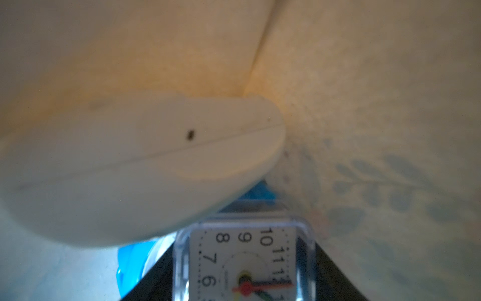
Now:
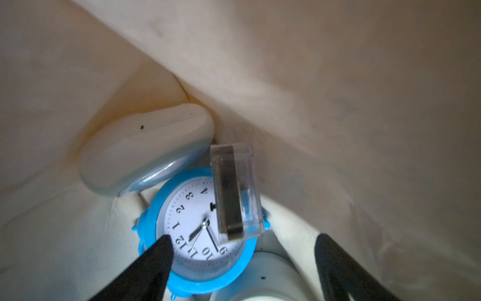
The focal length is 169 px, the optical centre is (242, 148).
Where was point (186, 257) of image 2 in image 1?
out of view
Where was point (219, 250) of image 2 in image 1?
out of view
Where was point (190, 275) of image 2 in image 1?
out of view
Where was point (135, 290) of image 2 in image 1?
on the gripper
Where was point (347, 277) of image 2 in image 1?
on the gripper
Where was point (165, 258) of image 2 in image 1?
on the gripper
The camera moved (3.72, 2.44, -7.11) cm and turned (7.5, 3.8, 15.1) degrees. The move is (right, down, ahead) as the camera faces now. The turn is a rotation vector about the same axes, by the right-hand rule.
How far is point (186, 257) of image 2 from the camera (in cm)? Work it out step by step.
Match in image 1: out of view, so can't triangulate
Depth by eye ≈ 16.6 cm
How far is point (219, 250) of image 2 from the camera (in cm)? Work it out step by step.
Match in image 1: out of view, so can't triangulate
Depth by eye ≈ 16.7 cm
